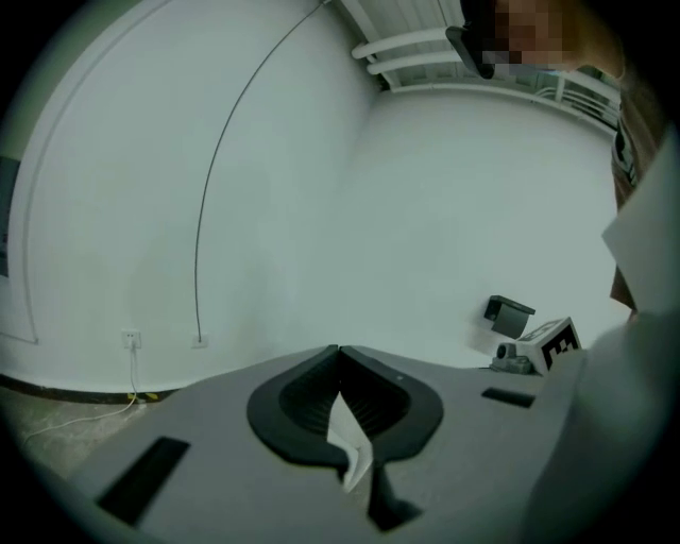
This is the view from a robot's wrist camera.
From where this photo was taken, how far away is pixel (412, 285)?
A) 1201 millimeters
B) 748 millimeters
B

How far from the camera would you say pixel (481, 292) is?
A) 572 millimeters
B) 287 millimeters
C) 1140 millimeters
A

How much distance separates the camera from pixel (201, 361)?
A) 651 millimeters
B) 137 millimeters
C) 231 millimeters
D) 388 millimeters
A

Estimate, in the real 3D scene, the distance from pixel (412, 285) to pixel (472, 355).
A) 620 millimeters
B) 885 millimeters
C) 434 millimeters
C

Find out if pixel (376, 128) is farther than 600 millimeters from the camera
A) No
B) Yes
B

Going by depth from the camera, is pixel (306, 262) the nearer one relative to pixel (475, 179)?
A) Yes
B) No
B

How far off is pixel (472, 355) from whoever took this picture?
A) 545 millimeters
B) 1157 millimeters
A

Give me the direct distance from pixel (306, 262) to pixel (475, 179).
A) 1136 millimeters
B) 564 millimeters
A

